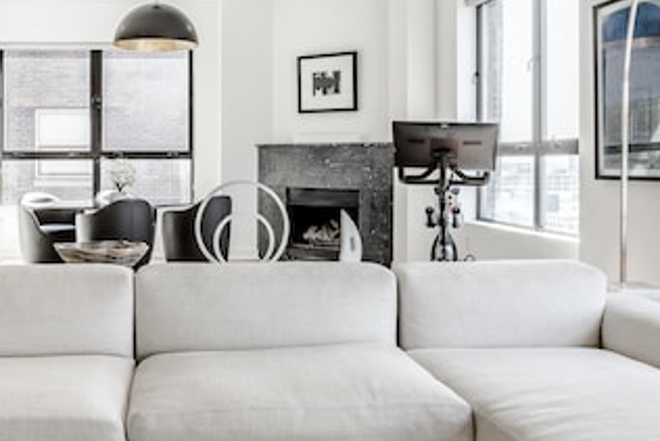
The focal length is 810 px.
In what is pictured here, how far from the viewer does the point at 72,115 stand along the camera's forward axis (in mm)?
8056

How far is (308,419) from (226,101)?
612 centimetres

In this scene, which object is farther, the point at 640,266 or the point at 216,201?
the point at 216,201

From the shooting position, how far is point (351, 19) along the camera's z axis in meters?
7.58

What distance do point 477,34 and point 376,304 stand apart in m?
4.18

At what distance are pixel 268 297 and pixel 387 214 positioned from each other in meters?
4.57

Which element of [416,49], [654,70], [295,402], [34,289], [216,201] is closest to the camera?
[295,402]

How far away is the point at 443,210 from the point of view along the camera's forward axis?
146 inches

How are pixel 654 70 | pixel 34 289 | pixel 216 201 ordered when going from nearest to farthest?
pixel 34 289 < pixel 654 70 < pixel 216 201

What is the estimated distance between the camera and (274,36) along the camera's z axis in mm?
7961

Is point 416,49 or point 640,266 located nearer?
point 640,266

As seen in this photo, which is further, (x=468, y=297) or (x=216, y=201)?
(x=216, y=201)

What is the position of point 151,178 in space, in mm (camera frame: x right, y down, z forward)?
(-1855, -432, 8245)

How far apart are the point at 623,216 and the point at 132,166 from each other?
581 cm

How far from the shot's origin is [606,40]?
158 inches

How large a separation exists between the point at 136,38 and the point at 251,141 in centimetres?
215

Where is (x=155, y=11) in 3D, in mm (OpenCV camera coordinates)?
(-1351, -1623, 6101)

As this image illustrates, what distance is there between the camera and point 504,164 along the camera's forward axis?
19.5ft

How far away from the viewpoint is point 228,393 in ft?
6.92

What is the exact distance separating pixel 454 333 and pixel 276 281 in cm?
61

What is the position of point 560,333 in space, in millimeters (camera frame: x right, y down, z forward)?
(755, 370, 2875)

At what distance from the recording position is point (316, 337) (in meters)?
2.71

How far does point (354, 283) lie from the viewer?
9.08 ft
